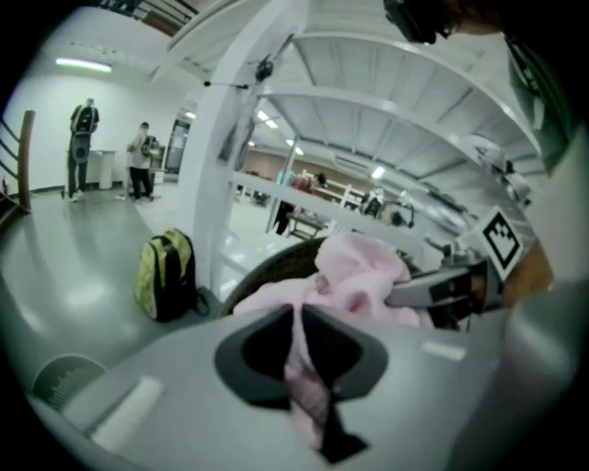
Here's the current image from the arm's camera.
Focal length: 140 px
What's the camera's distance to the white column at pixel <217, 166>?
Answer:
about 54.9 centimetres
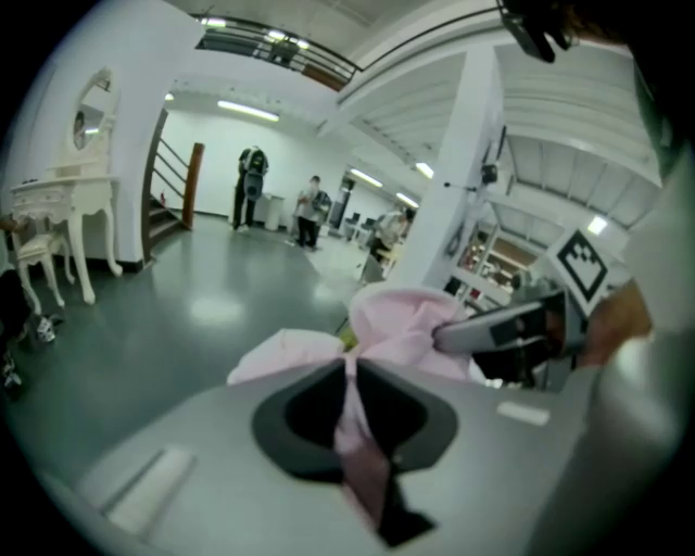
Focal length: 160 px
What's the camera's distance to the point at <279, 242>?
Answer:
about 267.4 centimetres
